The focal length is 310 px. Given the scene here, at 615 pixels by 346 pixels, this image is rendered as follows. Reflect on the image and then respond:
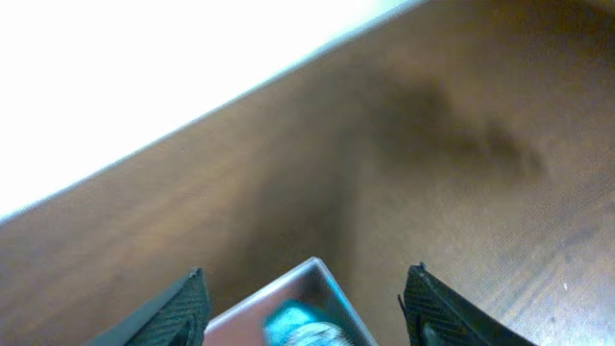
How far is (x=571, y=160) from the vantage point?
0.384 meters

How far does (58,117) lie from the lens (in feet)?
1.080

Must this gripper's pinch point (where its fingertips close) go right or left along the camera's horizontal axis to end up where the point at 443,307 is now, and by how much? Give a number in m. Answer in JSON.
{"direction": "right", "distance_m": 0.031}

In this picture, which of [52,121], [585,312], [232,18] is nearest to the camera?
[585,312]

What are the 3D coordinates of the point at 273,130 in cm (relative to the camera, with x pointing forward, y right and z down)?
(42.4, -4.7, -5.9)

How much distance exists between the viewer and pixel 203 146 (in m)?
0.413

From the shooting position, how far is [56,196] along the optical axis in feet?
1.243

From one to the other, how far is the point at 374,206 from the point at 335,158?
0.261ft

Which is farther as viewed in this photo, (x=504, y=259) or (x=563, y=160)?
(x=563, y=160)

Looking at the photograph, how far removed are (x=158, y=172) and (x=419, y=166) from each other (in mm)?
327

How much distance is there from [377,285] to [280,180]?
16.3cm

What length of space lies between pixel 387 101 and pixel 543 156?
0.681 feet

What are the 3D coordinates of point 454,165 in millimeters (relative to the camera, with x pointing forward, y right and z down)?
(384, 180, -10)

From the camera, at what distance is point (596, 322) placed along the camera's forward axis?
287 mm

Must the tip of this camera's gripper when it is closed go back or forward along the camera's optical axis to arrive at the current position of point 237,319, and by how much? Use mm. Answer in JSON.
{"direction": "forward", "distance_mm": 128}

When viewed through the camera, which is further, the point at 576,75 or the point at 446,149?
the point at 576,75

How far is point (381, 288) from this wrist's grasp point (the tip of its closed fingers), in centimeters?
24.0

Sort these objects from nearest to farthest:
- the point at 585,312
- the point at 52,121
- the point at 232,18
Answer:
the point at 585,312, the point at 52,121, the point at 232,18

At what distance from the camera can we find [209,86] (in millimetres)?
424

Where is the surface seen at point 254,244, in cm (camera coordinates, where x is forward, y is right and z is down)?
(33.8, -5.9, 7.7)

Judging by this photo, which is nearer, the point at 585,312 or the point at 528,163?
the point at 585,312

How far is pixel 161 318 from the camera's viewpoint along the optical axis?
0.067 m

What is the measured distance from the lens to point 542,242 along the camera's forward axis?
1.079 ft

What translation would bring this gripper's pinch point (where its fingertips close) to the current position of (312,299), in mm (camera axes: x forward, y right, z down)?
(154, 5, 67)

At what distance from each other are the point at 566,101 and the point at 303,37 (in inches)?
15.33

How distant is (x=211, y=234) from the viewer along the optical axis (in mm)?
346

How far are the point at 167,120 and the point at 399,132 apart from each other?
1.019ft
